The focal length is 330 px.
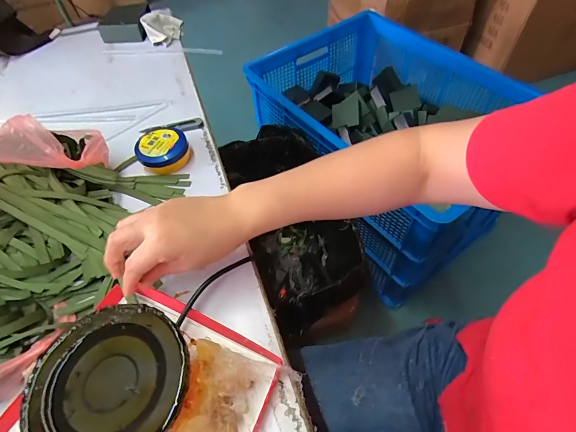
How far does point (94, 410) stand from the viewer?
24.2 centimetres

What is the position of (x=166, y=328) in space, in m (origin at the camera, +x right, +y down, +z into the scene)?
(-0.099, 0.092, 0.270)

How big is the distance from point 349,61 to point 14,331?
4.141ft

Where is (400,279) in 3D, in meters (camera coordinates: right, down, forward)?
(0.328, 0.185, 0.966)

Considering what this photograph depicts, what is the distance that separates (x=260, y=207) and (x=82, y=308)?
9.14 inches

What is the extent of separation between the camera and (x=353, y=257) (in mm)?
1062

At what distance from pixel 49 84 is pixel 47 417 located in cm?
64.6

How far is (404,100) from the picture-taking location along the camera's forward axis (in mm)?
1167

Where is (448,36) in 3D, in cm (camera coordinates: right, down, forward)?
(79.0, -88.7, 163.0)

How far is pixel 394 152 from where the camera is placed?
1.060 ft

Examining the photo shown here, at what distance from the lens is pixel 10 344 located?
32.2 cm

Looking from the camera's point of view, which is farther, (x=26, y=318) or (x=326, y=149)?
(x=326, y=149)

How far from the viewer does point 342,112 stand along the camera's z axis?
44.51 inches

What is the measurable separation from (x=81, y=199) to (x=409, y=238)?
2.330ft

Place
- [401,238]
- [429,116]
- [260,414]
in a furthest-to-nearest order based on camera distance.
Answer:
[429,116]
[401,238]
[260,414]

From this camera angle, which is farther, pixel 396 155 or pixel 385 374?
pixel 385 374

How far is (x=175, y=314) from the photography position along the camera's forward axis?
0.354m

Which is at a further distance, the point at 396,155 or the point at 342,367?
the point at 342,367

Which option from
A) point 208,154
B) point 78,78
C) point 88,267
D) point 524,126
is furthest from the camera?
point 78,78

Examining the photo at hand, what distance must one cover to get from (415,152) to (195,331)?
288 millimetres

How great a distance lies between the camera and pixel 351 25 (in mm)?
1156

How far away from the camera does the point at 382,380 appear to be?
0.415 m

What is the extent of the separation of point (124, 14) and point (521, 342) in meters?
0.871
